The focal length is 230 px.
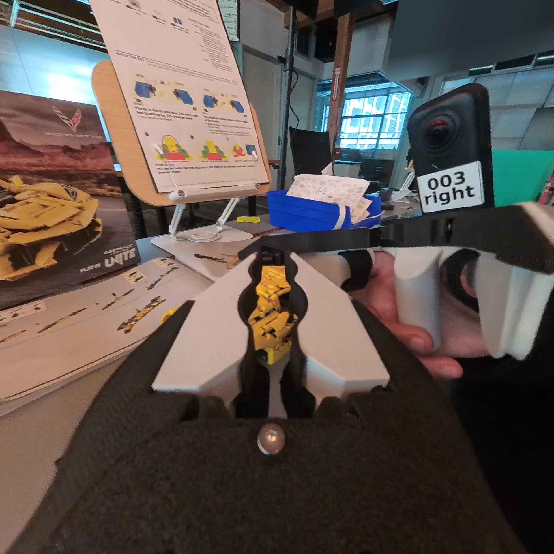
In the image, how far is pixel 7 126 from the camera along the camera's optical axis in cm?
29.0

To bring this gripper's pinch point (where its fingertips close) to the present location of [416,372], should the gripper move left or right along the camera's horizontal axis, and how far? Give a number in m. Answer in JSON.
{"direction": "right", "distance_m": 0.041}

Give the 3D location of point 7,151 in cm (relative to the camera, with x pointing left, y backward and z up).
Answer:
(34.0, -29.4, 15.9)

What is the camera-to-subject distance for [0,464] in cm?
17.0

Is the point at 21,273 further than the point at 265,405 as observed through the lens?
Yes

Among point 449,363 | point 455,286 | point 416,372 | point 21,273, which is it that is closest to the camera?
point 416,372

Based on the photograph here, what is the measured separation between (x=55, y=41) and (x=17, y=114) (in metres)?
4.061

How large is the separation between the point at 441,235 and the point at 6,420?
362 millimetres

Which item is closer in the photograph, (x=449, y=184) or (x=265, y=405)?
(x=449, y=184)

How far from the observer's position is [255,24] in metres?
3.759

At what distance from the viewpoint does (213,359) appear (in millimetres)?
71

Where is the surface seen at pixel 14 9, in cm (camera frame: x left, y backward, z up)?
(341.1, -302.1, 347.1)

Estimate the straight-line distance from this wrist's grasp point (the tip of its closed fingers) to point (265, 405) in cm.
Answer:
15.0

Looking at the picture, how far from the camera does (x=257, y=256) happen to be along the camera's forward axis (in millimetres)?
126

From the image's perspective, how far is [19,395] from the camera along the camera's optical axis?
206 millimetres

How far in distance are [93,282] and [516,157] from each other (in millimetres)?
1573

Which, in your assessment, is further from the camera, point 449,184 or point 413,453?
point 449,184

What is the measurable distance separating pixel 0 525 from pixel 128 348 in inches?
5.60

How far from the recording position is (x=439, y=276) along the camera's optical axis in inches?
5.81

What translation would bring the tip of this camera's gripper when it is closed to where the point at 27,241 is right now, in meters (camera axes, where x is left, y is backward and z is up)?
(0.350, -0.174, 0.036)

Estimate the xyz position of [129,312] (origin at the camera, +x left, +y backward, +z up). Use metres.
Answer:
(0.204, -0.322, -0.049)

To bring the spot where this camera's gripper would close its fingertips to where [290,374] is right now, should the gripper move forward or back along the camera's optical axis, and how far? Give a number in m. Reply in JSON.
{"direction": "forward", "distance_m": 0.092}

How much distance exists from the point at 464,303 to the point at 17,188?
0.504 meters

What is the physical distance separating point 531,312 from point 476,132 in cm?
12.9

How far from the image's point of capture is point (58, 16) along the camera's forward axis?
10.399 feet

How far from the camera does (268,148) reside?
4875 mm

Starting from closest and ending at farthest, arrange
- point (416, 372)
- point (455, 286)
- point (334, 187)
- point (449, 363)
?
point (416, 372) < point (455, 286) < point (449, 363) < point (334, 187)
